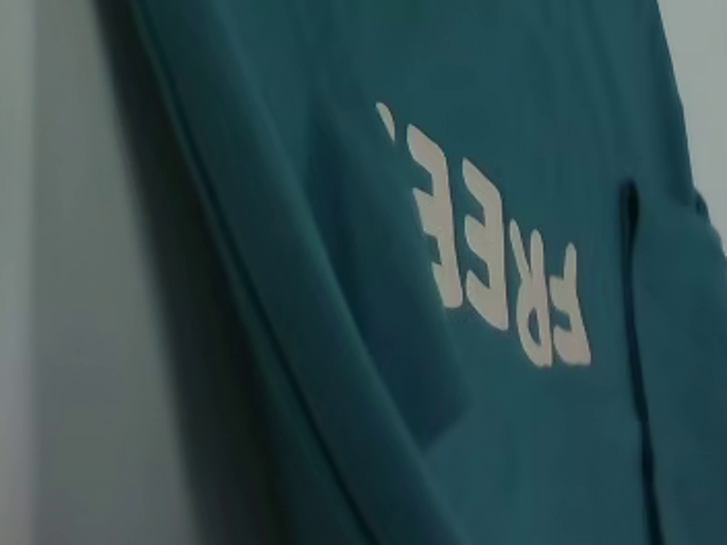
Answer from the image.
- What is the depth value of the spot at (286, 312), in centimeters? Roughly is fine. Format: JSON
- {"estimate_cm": 26}
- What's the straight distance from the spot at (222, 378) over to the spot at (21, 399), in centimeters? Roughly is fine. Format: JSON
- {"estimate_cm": 6}
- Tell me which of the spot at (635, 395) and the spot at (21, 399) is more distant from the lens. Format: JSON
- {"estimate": "spot at (635, 395)"}
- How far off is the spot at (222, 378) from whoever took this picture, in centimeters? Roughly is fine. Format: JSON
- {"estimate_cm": 27}
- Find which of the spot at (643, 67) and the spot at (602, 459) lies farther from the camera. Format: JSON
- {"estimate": "spot at (643, 67)"}
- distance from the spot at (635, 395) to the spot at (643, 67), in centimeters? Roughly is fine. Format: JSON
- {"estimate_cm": 19}
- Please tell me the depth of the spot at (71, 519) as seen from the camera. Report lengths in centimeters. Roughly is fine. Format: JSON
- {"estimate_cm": 22}
